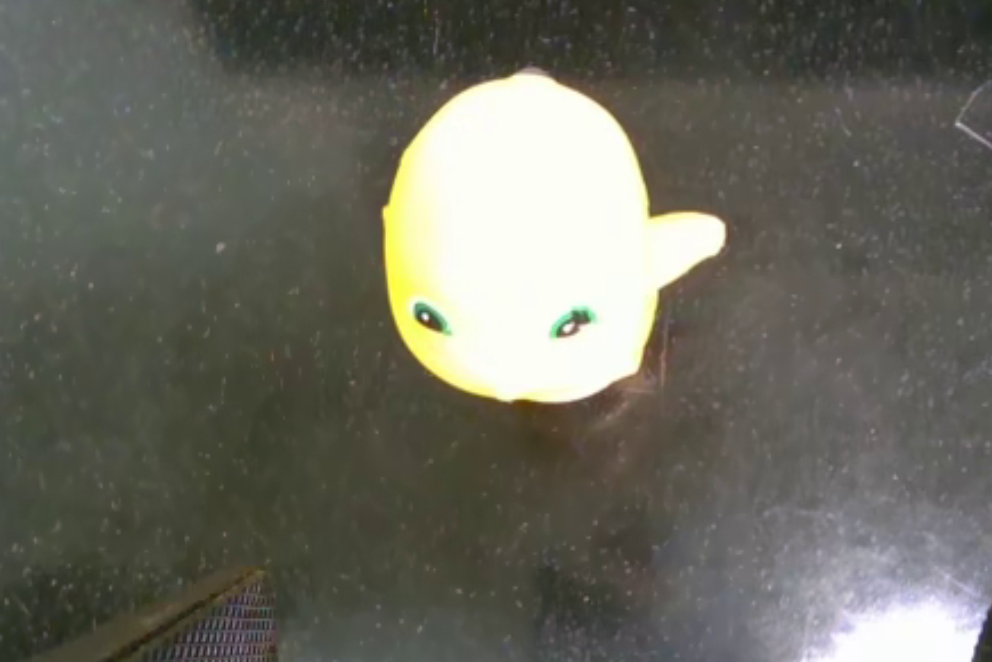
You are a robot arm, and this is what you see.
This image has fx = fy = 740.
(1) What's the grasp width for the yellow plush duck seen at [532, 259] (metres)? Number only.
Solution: 0.064
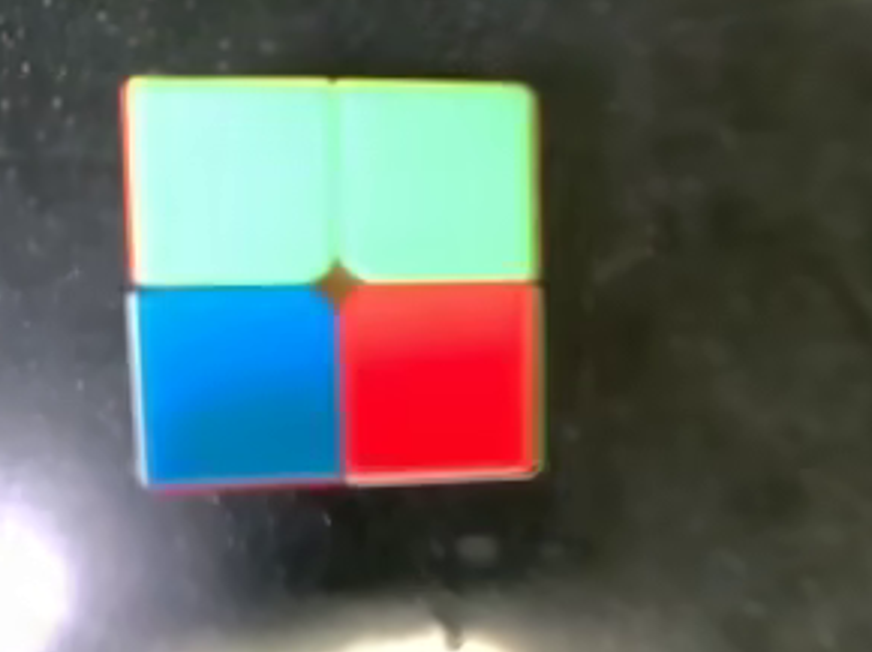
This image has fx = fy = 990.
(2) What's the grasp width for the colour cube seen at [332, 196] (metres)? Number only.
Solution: 0.050
